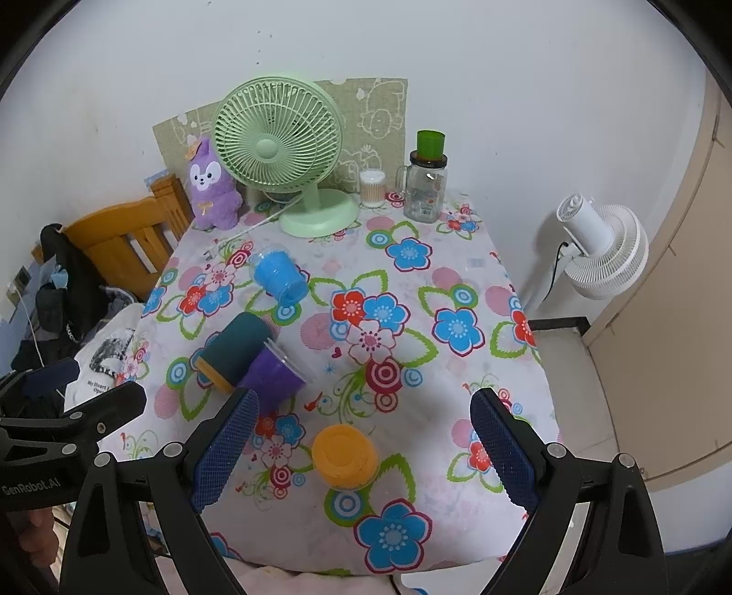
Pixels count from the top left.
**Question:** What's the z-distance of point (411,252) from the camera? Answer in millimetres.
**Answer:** around 511 mm

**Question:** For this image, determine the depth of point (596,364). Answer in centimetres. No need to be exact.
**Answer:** around 107 cm

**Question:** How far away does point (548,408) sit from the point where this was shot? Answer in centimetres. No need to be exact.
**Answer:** around 32 cm

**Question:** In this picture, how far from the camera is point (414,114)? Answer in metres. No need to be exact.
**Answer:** around 0.50 m

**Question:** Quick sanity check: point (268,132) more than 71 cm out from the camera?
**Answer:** no

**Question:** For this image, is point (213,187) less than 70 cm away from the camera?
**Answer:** yes

